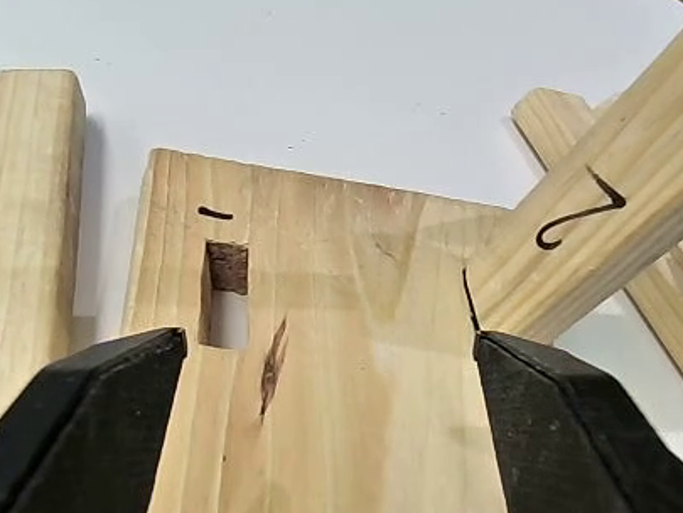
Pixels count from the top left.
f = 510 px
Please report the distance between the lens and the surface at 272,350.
Approx. 0.146m
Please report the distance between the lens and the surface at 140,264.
Approx. 0.150m
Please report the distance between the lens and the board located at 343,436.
Approx. 0.138m
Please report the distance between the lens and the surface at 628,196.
Approx. 0.141m
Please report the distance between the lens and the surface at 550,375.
Approx. 0.069m
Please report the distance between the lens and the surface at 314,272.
Approx. 0.165m
